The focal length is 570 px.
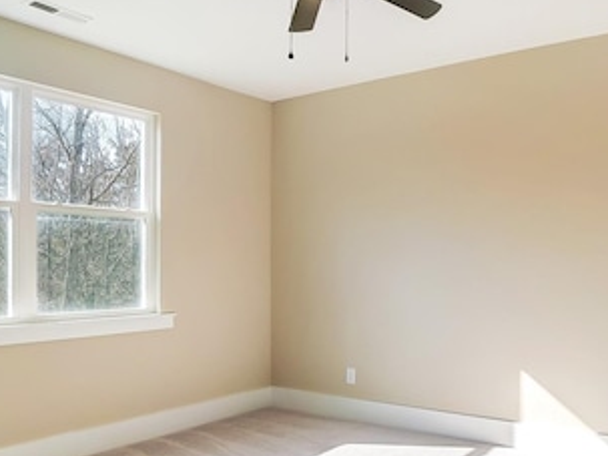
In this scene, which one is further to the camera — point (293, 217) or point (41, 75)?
point (293, 217)

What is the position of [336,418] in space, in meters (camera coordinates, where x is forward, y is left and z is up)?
(4.68, -0.28, -1.61)

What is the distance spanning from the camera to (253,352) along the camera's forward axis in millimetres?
5196

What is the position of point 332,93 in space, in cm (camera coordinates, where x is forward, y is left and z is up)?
(504, -28, 111)

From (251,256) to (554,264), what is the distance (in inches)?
106

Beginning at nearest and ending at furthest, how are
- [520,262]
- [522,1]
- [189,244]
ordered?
[522,1]
[520,262]
[189,244]

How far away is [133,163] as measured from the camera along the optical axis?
4624 millimetres

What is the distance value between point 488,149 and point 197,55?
84.6 inches

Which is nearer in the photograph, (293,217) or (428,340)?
(428,340)

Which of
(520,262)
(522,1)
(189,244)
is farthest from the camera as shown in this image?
(189,244)

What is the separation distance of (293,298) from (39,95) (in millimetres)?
2350

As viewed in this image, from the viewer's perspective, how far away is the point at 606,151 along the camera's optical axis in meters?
3.39

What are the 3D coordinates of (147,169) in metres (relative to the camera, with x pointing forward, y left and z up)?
(4.67, 1.11, 0.40)

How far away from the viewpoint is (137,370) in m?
4.40

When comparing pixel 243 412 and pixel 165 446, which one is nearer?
pixel 165 446

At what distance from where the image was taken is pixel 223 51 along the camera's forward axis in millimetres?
4285

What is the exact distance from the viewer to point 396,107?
4.57 meters

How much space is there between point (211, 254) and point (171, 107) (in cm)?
116

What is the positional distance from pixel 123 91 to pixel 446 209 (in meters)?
2.44

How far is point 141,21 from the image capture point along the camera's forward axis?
3.87 m

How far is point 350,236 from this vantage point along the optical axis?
4.82 m

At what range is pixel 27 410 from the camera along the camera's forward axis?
3855mm

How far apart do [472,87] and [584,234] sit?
4.48ft
